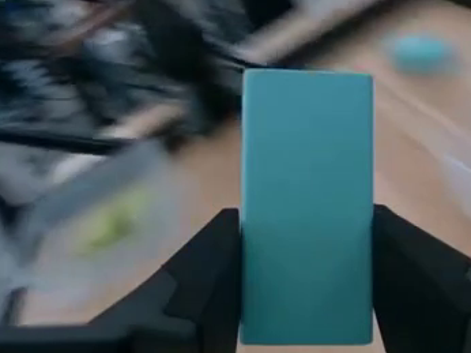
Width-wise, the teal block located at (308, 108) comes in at 28 millimeters.
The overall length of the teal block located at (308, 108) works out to 57 millimeters.
